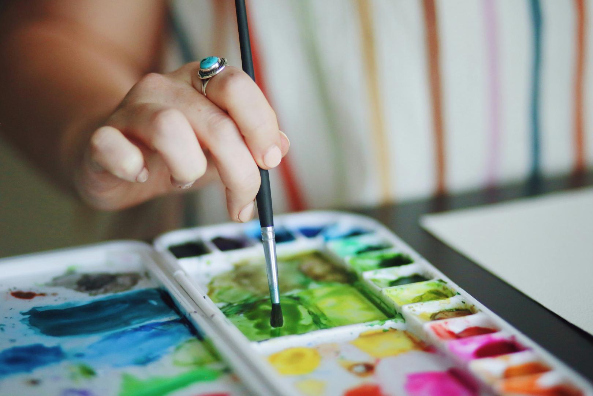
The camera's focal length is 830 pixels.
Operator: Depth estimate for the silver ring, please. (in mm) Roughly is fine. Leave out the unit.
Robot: 430
